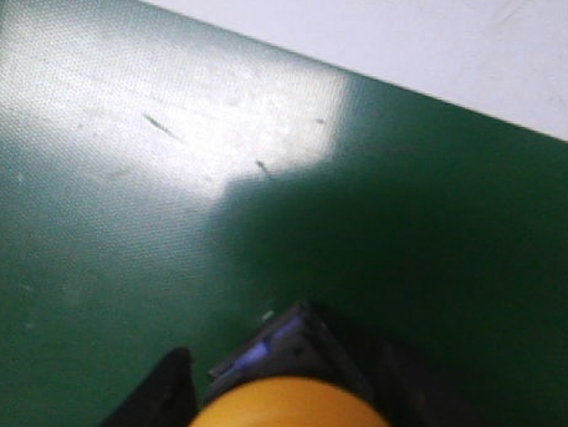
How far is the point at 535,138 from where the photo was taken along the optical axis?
163mm

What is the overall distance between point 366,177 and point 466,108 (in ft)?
0.10

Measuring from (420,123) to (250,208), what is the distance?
5.0 cm

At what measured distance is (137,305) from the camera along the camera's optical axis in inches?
6.46

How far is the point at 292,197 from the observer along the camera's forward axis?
16.4 cm

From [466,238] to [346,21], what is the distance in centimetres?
10.8

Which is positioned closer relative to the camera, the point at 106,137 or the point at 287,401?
the point at 287,401

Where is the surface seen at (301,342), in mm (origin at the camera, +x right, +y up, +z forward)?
(3, -25, 119)

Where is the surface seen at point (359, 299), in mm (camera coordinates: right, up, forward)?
(20, -23, 164)

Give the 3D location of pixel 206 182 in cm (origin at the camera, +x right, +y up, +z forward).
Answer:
(-2.1, 0.8, 16.4)

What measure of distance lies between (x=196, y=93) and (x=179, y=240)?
39 mm

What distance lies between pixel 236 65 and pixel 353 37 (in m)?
0.08

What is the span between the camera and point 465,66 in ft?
0.76

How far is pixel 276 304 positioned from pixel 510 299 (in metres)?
0.06

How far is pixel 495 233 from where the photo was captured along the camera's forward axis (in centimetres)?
16.3

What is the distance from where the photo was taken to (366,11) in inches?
9.21

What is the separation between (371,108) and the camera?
16.3 cm

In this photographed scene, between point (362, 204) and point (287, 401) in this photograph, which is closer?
point (287, 401)

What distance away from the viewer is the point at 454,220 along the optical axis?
163mm

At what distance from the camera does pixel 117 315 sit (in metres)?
0.16

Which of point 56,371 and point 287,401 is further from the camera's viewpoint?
point 56,371
